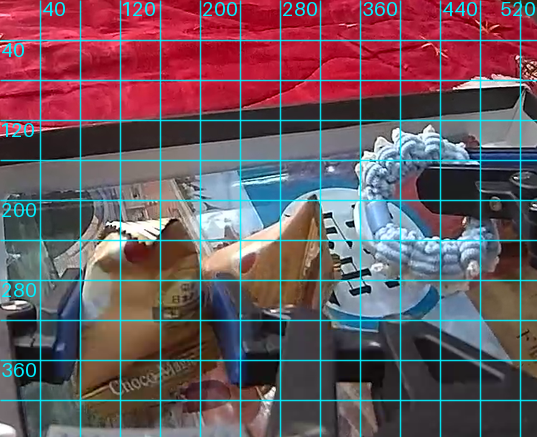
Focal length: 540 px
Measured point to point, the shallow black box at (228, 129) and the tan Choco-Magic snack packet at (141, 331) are 12.6 cm apart.
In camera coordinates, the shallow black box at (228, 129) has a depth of 23.8 cm.
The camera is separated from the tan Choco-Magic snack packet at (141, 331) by 13.3 cm.
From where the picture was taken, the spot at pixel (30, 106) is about 27.7 cm away.
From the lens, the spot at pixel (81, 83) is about 29.8 cm away.
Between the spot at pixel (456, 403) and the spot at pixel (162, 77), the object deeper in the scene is the spot at pixel (162, 77).
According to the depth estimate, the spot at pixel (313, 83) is 34.1 cm from the camera.
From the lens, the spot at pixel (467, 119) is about 30.6 cm away.
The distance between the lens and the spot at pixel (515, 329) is 21.3 cm.
